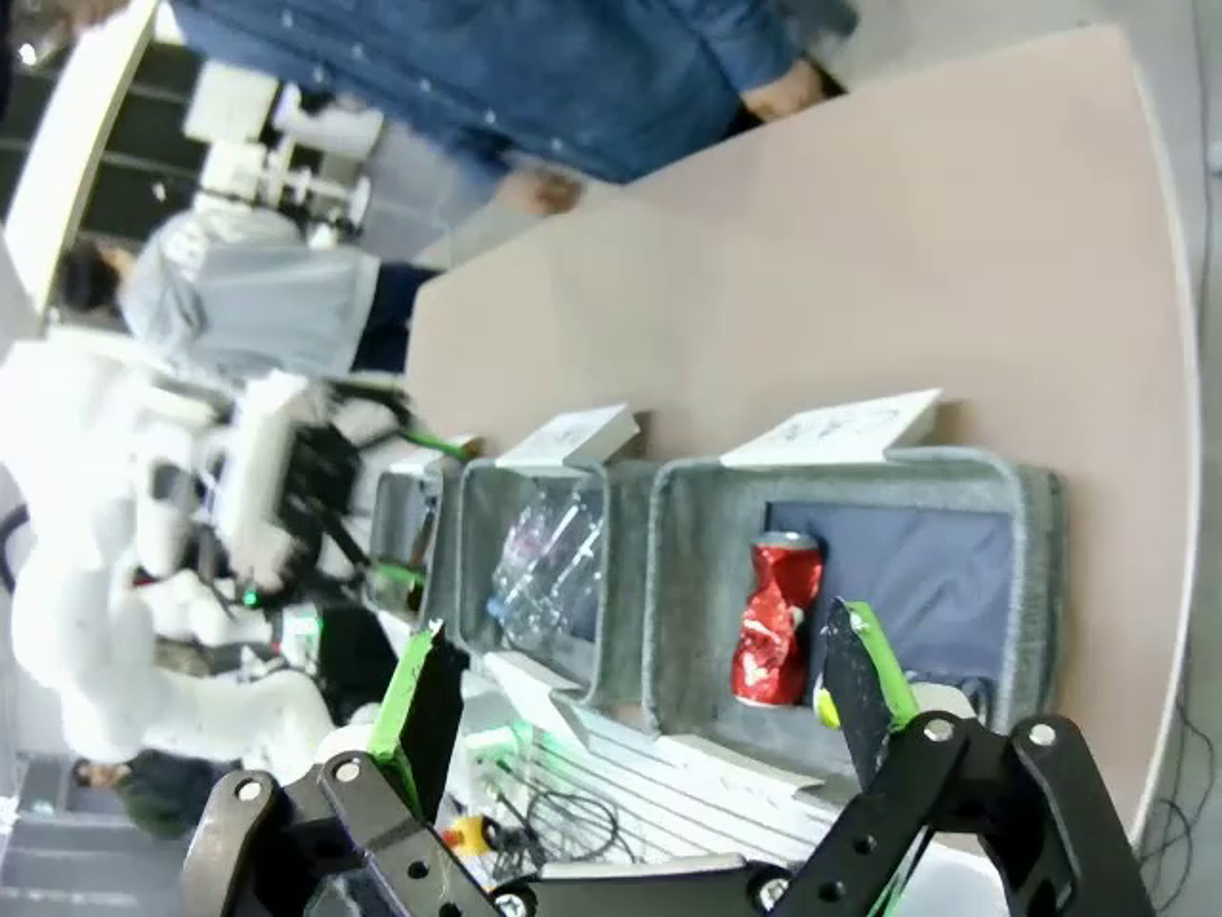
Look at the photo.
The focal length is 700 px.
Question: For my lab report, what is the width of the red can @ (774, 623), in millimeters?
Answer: approx. 51 mm

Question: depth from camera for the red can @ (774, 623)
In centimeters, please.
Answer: approx. 49.9 cm

